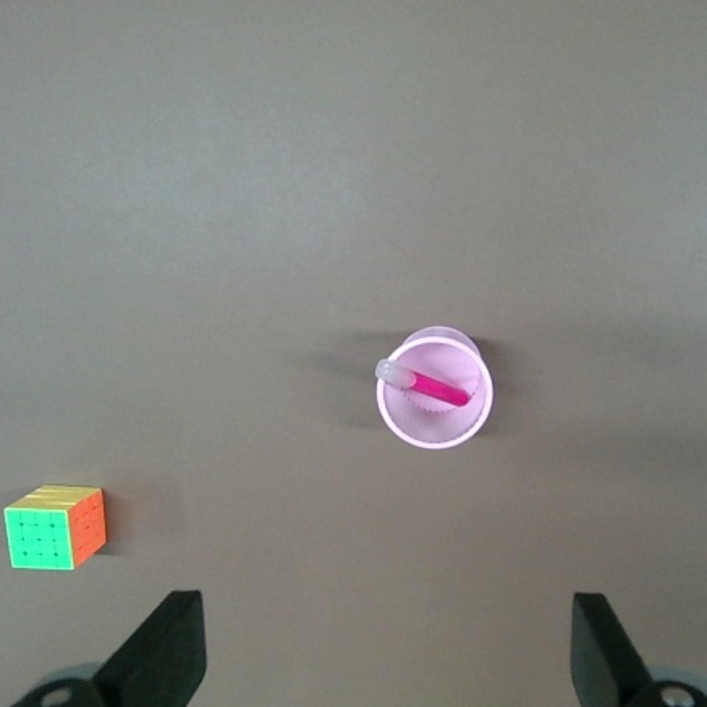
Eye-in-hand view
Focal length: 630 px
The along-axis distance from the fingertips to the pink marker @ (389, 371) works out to 0.317 m.
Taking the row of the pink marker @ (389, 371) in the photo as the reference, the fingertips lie below it.
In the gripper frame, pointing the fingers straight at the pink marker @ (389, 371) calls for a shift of 0.020 m left and 0.053 m up.
